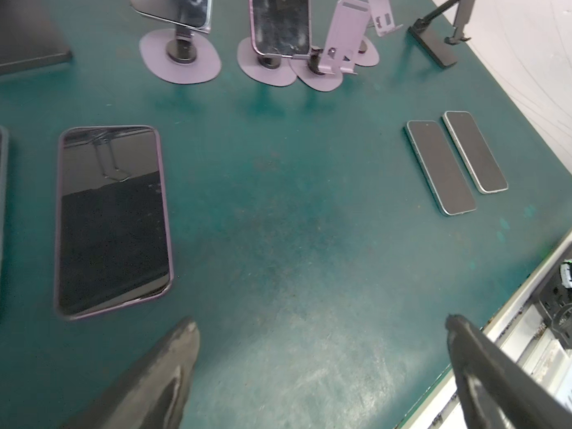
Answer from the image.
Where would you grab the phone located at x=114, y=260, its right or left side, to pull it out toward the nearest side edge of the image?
left
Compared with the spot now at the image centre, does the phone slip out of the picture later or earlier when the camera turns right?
earlier
